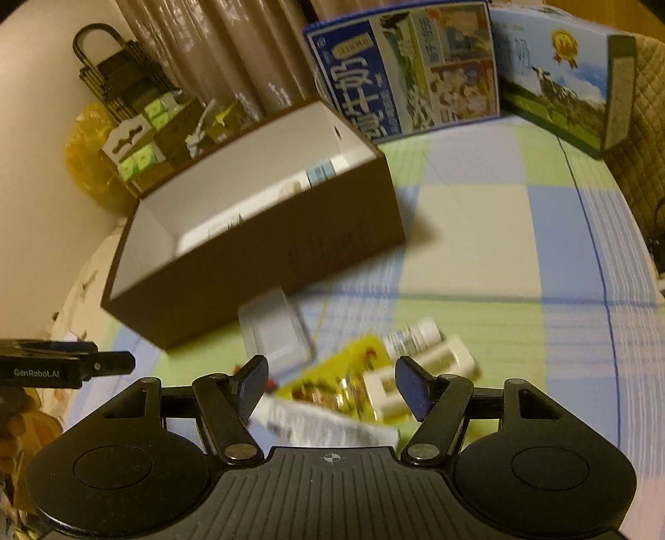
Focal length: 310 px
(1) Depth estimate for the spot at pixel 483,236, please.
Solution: Roughly 311 millimeters
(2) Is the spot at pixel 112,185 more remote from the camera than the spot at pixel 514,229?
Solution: Yes
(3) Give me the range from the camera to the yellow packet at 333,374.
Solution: Roughly 264 millimeters
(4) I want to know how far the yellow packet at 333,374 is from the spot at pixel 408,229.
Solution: Roughly 188 millimeters
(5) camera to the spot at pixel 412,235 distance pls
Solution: Roughly 345 millimeters
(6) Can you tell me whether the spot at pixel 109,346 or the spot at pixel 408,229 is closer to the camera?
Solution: The spot at pixel 408,229
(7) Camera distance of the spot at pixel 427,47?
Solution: Roughly 336 millimeters
